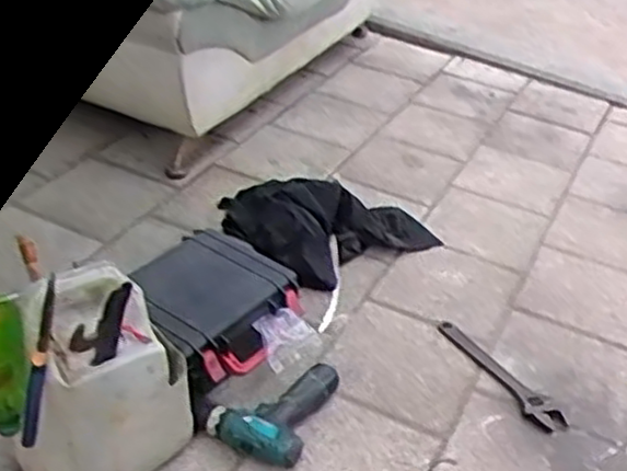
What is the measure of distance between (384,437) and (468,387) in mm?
185

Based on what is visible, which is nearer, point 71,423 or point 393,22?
point 71,423

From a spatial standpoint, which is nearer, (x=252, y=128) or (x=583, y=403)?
(x=583, y=403)

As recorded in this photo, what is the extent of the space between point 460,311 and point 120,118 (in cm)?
85.5

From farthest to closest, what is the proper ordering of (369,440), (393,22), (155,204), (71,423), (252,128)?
1. (393,22)
2. (252,128)
3. (155,204)
4. (369,440)
5. (71,423)

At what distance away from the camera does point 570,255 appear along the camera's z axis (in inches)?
65.75

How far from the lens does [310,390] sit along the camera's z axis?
121.8 centimetres

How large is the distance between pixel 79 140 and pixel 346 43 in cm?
81.3

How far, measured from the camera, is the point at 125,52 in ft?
5.184

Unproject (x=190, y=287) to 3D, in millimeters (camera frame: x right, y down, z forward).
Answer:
(-186, 79, 1242)

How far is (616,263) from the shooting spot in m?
1.669

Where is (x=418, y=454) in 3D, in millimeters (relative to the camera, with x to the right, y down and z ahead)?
(156, 324, 1203)

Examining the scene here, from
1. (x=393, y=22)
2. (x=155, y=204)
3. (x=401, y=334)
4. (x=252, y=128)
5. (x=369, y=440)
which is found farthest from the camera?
(x=393, y=22)

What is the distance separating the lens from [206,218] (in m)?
1.635

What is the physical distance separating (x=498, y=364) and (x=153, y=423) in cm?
63.0

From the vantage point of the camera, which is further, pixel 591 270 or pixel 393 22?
pixel 393 22

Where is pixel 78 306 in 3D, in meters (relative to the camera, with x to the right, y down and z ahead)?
(-0.286, 0.086, 0.997)

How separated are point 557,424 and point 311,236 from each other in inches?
21.06

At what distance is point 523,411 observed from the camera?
1287mm

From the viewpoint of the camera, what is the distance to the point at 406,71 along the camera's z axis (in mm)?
2276

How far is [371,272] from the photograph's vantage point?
1.522 metres

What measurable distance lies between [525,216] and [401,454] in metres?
0.739

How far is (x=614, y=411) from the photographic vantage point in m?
1.330
